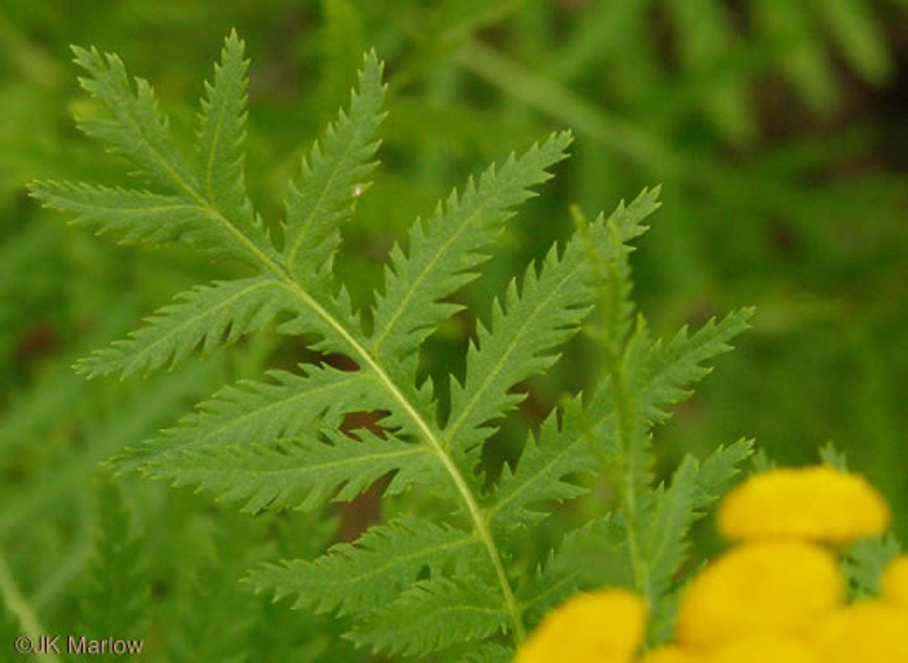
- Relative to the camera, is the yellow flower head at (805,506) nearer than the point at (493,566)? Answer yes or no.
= Yes
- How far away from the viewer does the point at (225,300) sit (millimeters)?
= 125
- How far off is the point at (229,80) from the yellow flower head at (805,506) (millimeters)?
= 50
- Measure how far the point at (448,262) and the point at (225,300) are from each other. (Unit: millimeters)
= 16
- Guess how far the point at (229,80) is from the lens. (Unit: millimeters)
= 122
